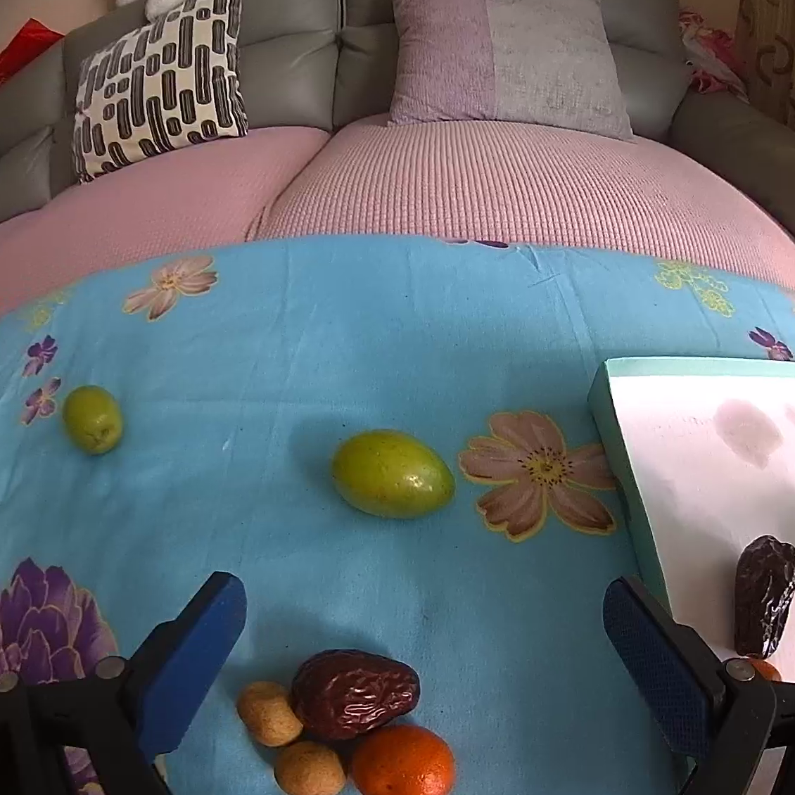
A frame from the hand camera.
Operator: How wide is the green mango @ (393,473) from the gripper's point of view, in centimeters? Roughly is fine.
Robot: roughly 4 cm
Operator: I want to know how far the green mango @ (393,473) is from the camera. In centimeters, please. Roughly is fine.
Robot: roughly 17 cm
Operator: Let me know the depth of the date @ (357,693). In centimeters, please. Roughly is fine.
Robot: roughly 13 cm
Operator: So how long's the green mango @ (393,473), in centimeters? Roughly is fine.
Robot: roughly 5 cm
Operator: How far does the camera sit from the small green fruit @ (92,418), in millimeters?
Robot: roughly 198 mm
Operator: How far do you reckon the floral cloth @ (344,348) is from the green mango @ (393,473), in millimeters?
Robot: roughly 108 mm
